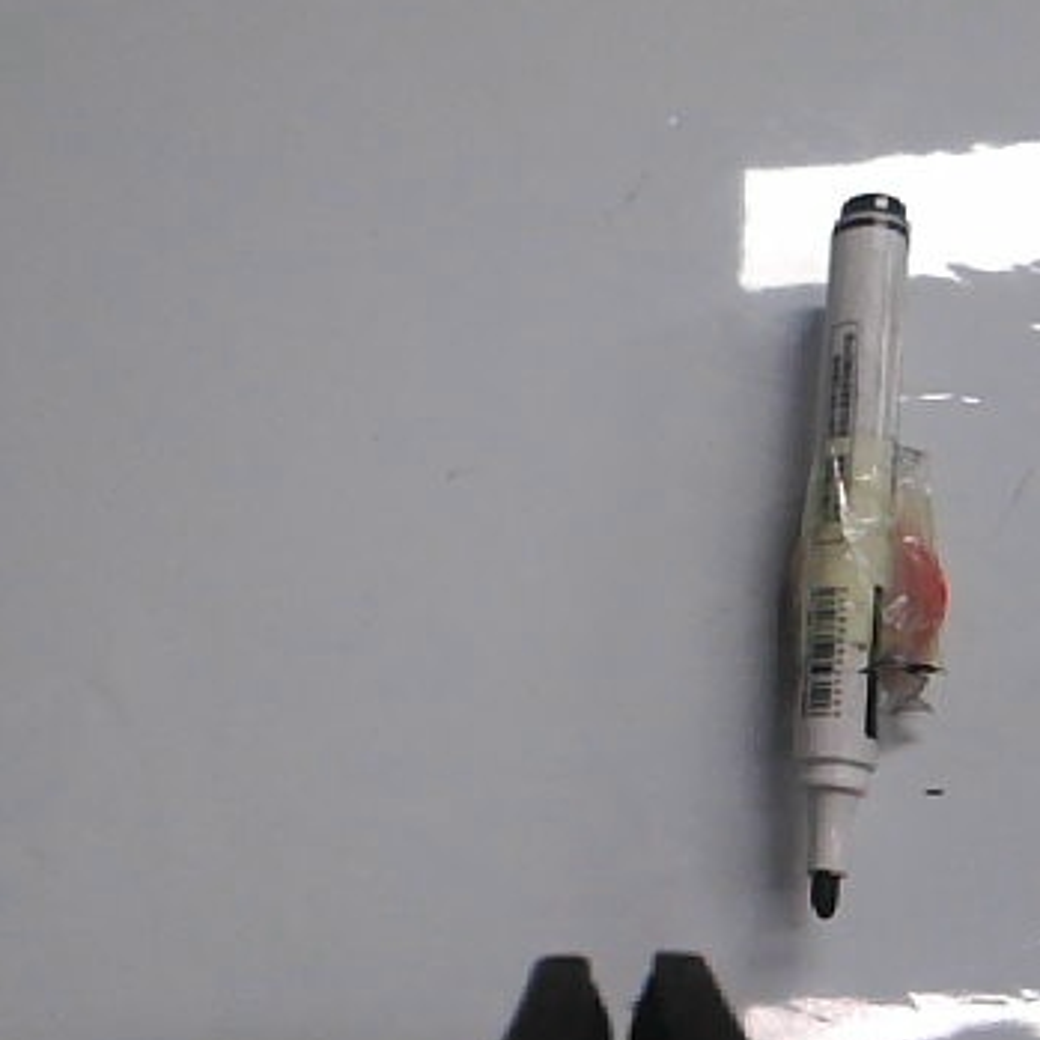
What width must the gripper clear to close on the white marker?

~0.016 metres

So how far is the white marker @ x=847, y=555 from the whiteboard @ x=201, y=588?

~0.123 metres

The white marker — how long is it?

~0.135 metres

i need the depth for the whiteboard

~0.282 metres

